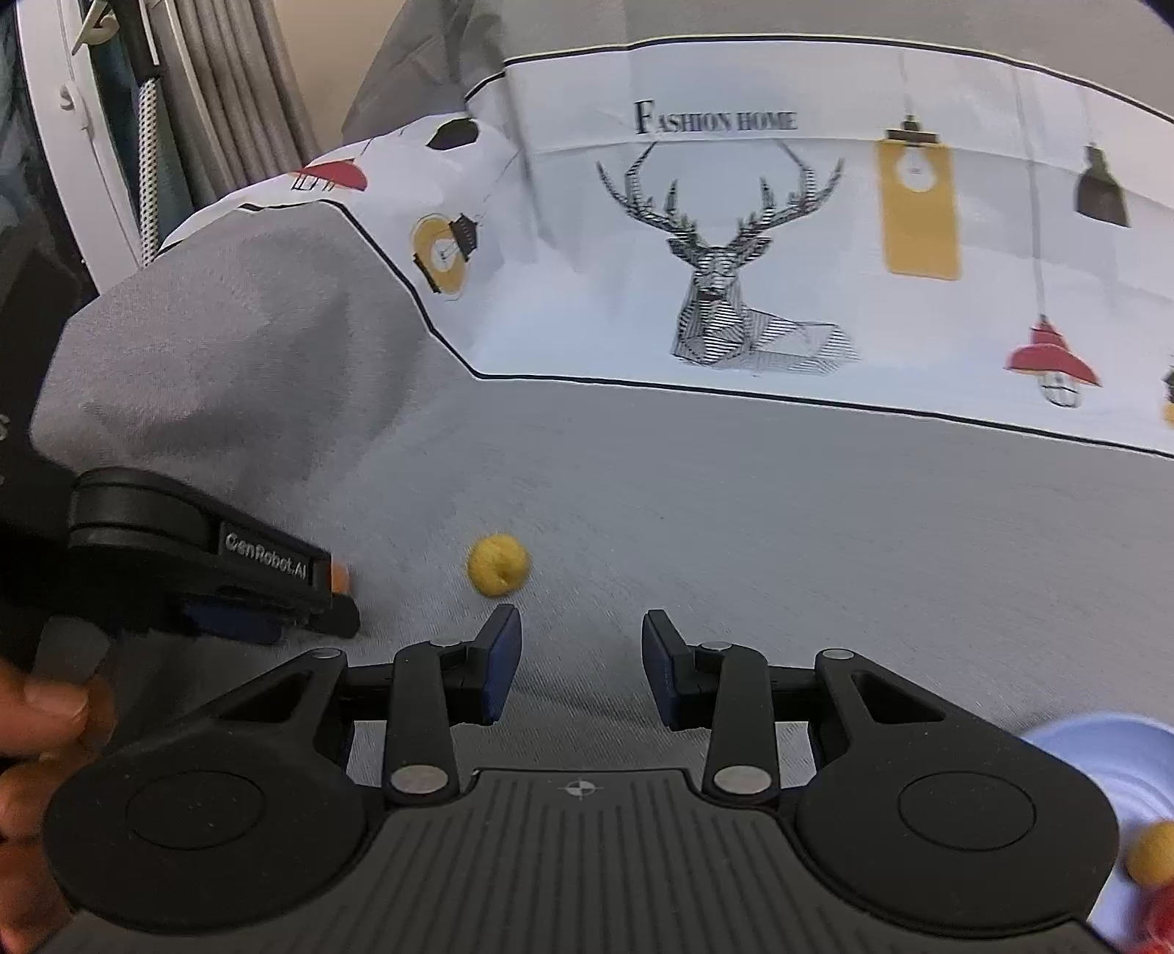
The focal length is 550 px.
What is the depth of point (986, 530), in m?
0.213
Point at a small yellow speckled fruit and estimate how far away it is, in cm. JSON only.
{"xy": [499, 561], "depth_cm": 23.4}
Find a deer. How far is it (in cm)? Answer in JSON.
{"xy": [719, 332], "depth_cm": 35.9}
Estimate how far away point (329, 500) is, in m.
0.305
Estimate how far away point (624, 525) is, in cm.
26.2
